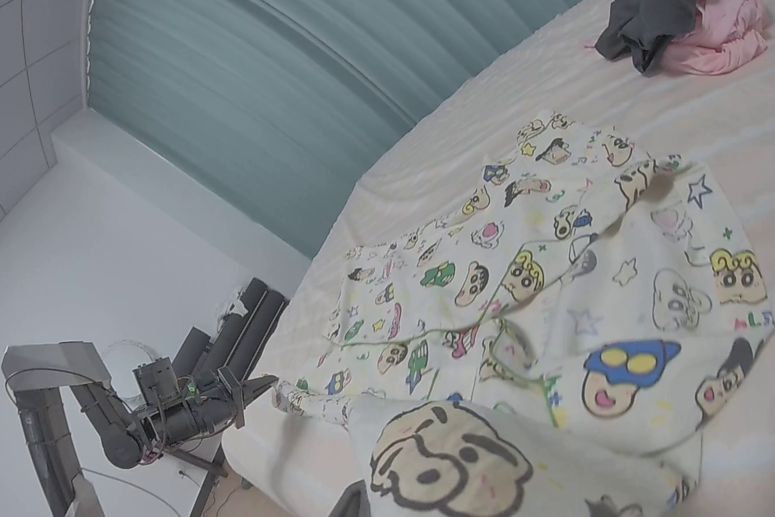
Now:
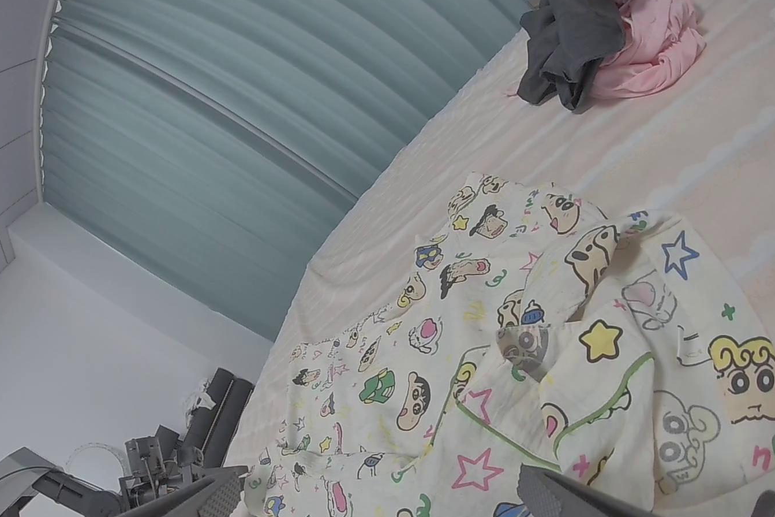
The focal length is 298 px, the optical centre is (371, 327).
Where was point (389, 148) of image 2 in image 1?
[453, 76]
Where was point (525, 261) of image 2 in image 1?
[582, 185]
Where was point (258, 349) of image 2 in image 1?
[296, 264]
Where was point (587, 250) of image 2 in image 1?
[631, 175]
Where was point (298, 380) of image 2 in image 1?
[352, 276]
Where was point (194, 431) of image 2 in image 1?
[224, 335]
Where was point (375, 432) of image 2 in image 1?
[435, 308]
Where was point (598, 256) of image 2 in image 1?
[639, 180]
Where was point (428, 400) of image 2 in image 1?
[486, 282]
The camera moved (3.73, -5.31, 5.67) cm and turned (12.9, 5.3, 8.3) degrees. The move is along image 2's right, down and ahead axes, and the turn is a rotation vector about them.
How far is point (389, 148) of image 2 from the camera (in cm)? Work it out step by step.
Same point in image 1: (453, 76)
Lens distortion: too large to triangulate
Depth by eye ≈ 139.2 cm
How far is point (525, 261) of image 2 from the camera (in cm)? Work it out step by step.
Same point in image 1: (582, 185)
Lens distortion: too large to triangulate
Depth by eye ≈ 22.5 cm
